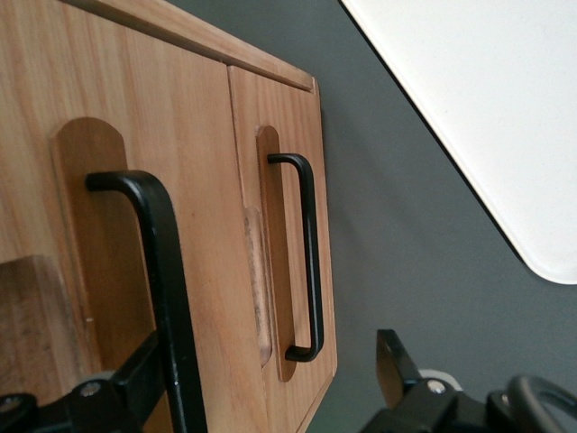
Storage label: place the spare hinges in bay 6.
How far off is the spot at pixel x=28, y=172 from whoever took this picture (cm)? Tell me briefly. I'd say 11.5 cm.
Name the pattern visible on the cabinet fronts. Wood grain
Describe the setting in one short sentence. A wooden cabinet stands in front of a plain grey background.
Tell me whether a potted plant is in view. No, there is no potted plant in view.
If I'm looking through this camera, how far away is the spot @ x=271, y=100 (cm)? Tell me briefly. That's 27.7 cm.
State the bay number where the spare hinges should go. Bay 6
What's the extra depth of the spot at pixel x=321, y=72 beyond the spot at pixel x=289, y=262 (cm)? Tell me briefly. Around 7.4 cm, I think.
